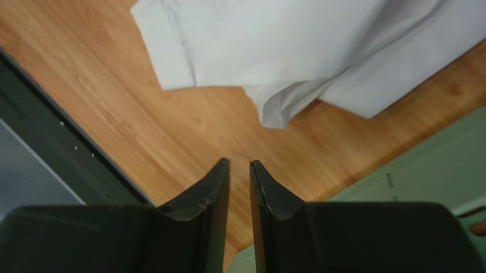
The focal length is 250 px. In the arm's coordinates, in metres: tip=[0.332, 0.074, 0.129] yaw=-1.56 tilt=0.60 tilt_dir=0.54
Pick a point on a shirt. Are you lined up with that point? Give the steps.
Shirt: pixel (279, 111)
Going straight down, the gripper lands at: (277, 113)
Error right in the image ≈ 0.012 m
Error up in the image ≈ 0.018 m
Image right, in the arm's axes = (cos(yaw), sin(yaw)) = (cos(-1.56), sin(-1.56)) = (0.011, -1.000)
Image up, in the arm's axes = (-sin(yaw), cos(yaw)) = (1.000, 0.011)
Move = error right × image right + error up × image up = 0.012 × (0.011, -1.000) + 0.018 × (1.000, 0.011) = (0.018, -0.012) m
Target = tip + move = (0.332, 0.074) + (0.018, -0.012) = (0.350, 0.062) m
Length of the move = √(0.018² + (-0.012)²) = 0.022 m
Lined up (within 0.02 m)? 0.022 ≥ 0.02, so no
